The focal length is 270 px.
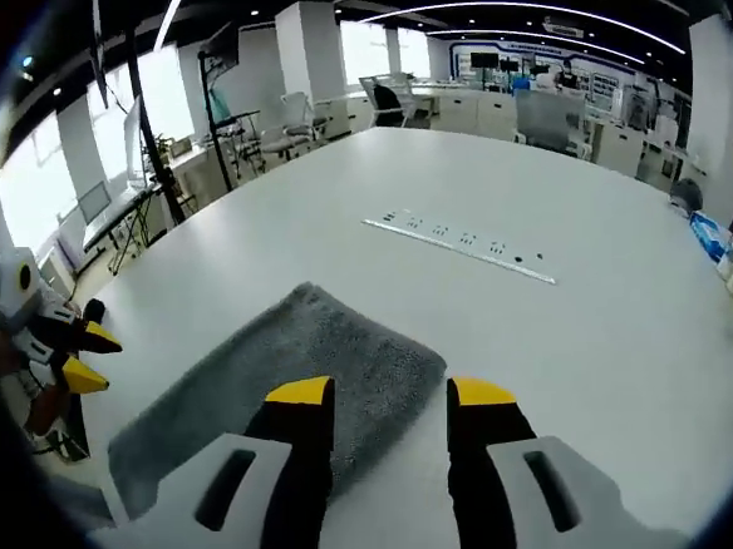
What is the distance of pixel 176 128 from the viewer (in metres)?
2.996

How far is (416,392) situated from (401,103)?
262.6cm

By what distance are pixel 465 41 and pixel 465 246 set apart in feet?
22.852

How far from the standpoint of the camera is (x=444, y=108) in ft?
7.287

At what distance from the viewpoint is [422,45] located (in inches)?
175.42

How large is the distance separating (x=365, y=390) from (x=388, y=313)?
0.091m

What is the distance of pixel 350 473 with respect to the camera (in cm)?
14.8

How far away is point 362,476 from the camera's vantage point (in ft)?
0.490

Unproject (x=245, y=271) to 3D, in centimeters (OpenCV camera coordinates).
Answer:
(-17.4, -0.3, 35.4)

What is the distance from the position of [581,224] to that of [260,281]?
49.4cm

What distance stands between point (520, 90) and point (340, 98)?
2759 millimetres

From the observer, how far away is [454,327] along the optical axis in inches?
9.38

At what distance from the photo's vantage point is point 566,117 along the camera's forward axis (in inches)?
53.17

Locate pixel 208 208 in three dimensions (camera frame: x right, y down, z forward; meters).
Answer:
(-0.410, -0.164, 0.584)

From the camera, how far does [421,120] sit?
2.245m

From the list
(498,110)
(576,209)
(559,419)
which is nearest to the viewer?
(559,419)

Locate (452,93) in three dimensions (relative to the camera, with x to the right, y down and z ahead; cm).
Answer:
(83.6, -181.3, 209.8)

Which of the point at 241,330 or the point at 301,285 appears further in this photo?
the point at 301,285

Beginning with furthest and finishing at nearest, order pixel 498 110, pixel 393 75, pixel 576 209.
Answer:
pixel 393 75, pixel 498 110, pixel 576 209

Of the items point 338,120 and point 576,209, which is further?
point 338,120

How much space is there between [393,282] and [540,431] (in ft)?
0.705

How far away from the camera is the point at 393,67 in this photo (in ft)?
15.027

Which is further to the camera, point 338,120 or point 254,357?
point 338,120
